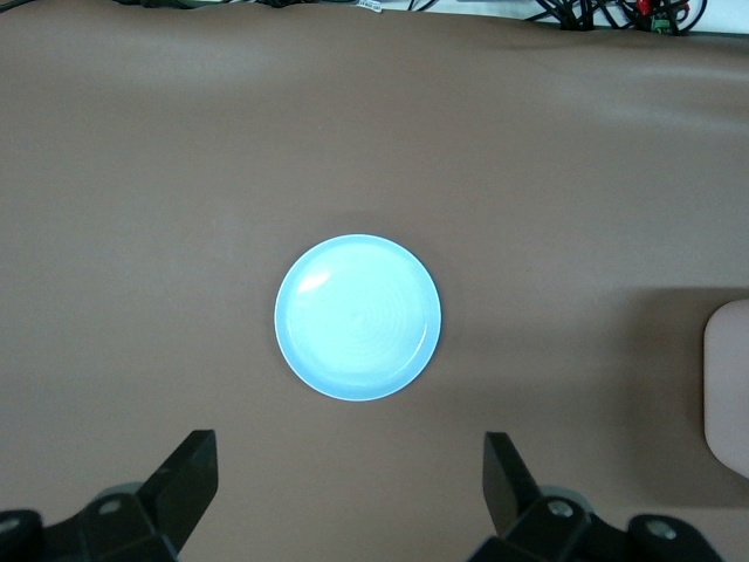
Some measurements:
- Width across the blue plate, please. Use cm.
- Roughly 18.5 cm.
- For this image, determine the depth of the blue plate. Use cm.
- Roughly 52.0 cm.
